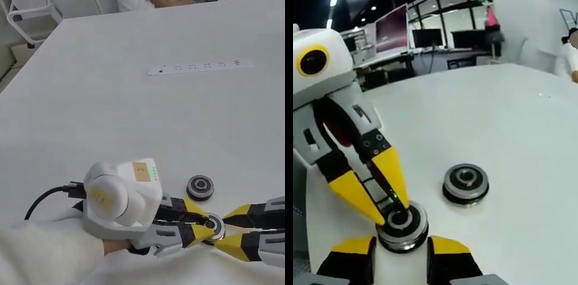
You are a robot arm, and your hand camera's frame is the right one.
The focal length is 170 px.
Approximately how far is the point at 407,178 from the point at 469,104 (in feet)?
0.768

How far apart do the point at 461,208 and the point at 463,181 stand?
0.083 feet

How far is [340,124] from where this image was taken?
0.145 meters

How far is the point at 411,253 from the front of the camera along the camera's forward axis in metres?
0.110

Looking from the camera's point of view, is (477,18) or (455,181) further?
(477,18)

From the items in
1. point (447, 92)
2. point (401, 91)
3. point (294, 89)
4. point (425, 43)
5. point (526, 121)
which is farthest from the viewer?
point (425, 43)

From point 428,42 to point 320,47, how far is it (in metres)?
2.602

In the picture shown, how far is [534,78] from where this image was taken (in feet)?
1.990

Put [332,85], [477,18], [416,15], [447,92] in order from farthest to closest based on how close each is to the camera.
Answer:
[416,15] → [477,18] → [447,92] → [332,85]

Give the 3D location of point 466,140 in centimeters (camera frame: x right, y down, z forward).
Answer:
(4.4, -0.4, 24.0)

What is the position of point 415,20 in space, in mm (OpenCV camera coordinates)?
(-328, -3182, 3565)

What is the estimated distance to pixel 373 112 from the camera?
0.142m

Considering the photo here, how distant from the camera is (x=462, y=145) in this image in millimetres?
230

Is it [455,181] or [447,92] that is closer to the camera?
[455,181]

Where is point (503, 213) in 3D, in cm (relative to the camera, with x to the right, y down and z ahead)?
(6.5, 6.2, 13.7)

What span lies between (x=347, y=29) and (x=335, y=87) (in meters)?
4.976

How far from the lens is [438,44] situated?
7.703 ft

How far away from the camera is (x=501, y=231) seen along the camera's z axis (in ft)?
0.400

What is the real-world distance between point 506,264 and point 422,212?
0.269 feet

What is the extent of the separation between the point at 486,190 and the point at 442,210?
0.045 metres

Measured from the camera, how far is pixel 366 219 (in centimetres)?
13.7

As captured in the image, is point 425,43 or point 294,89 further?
point 425,43

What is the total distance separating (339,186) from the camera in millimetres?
102
